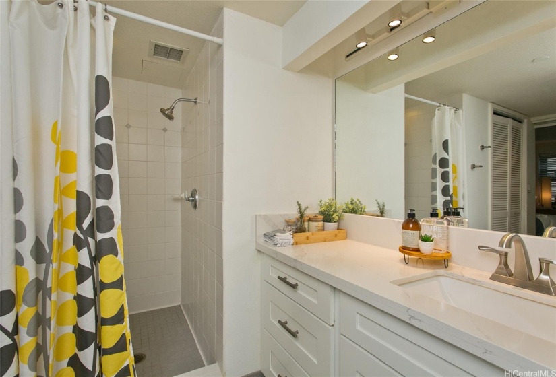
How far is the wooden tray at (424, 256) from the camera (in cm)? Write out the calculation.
Edge pixels: (398, 251), (451, 256)
True size ≈ 21.6 cm
Size in the image = √((451 - 398)² + (256 - 251)²) = 53 px
Focal length ≈ 260 px
Depth = focal length × true size / size in the image = 260 × 21.6 / 53 = 106.0 cm
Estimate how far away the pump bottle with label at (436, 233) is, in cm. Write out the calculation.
Edge pixels: (433, 209), (436, 252)
True size ≈ 19.2 cm
Size in the image = √((436 - 433)² + (252 - 209)²) = 43 px
Depth = focal length × true size / size in the image = 260 × 19.2 / 43 = 116.1 cm
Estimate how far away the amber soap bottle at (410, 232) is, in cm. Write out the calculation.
Edge pixels: (411, 209), (410, 250)
True size ≈ 18.5 cm
Size in the image = √((411 - 410)² + (250 - 209)²) = 41 px
Depth = focal length × true size / size in the image = 260 × 18.5 / 41 = 117.3 cm
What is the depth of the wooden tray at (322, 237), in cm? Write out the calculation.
Edge pixels: (293, 239), (346, 234)
True size ≈ 32.8 cm
Size in the image = √((346 - 293)² + (239 - 234)²) = 53 px
Depth = focal length × true size / size in the image = 260 × 32.8 / 53 = 160.9 cm
